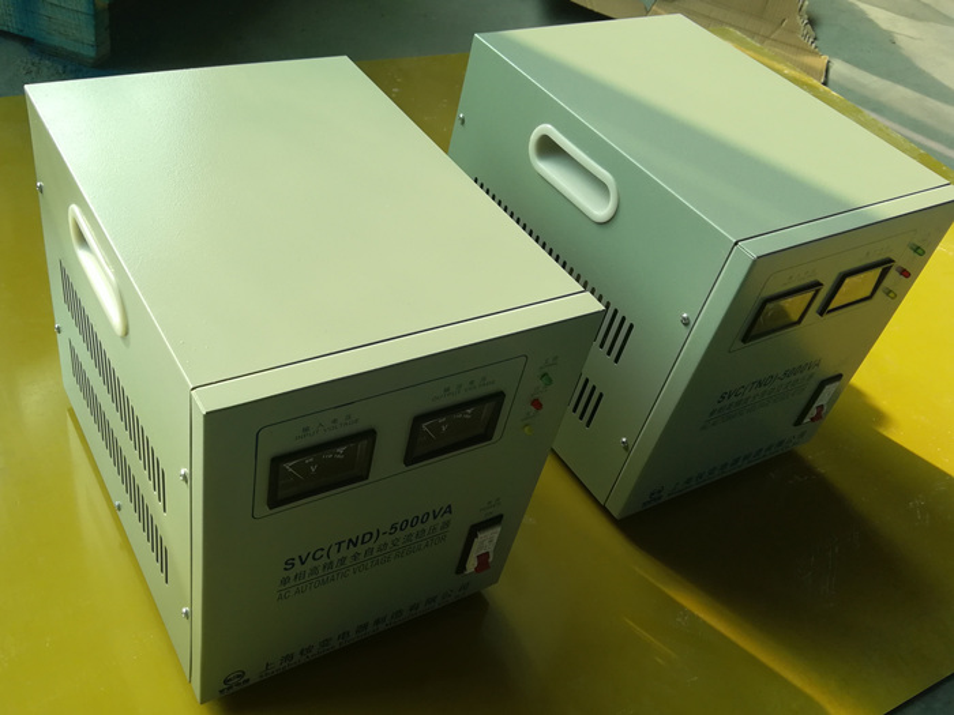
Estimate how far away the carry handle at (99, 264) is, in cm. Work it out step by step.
Edge pixels: (67, 211), (127, 331)
Physical span ≈ 8.0 cm
Span in pixels = √((127 - 67)² + (331 - 211)²) = 134 px
Focal length ≈ 740 px
Distance from the camera = focal length × physical span / span in pixels = 740 × 8.0 / 134 = 44.2 cm
